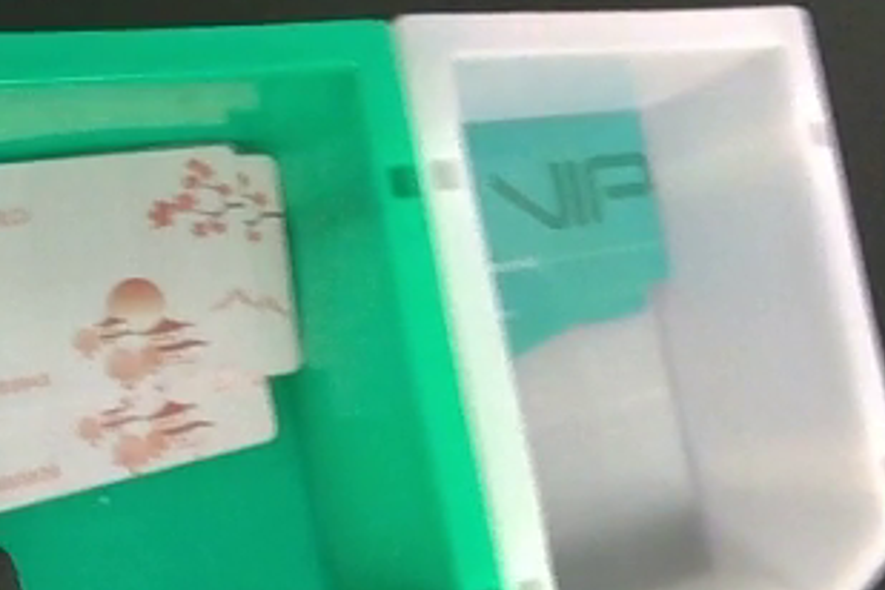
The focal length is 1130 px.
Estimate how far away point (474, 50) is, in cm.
24.5
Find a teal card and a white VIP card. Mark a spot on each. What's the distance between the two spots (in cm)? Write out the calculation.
Teal card: at (571, 210), depth ≈ 32.9 cm
White VIP card: at (52, 333), depth ≈ 24.5 cm
Difference across the image ≈ 11.9 cm
Depth difference = 32.9 - 24.5 = 8.4 cm
Distance = √(difference across the image² + depth difference²) = √(11.9² + 8.4²) = 14.6 cm
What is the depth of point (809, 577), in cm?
30.8
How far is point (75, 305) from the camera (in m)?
0.248
